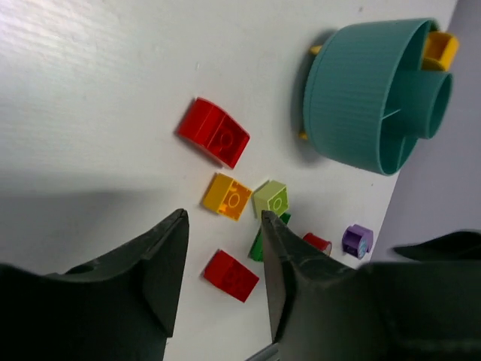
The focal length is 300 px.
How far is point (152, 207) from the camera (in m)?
0.226
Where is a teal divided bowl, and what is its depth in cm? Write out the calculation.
Pixel: (371, 101)
Edges: (357, 166), (396, 21)
Size in pixels = √((396 − 357)² + (166 − 21)²) = 150 px
Real size ≈ 13.2 cm
Distance = focal length × real size / size in pixels = 300 × 13.2 / 150 = 26.4 cm
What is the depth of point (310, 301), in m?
0.060
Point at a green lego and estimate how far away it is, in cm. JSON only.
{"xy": [256, 253], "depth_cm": 33.4}
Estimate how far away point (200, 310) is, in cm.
30.6
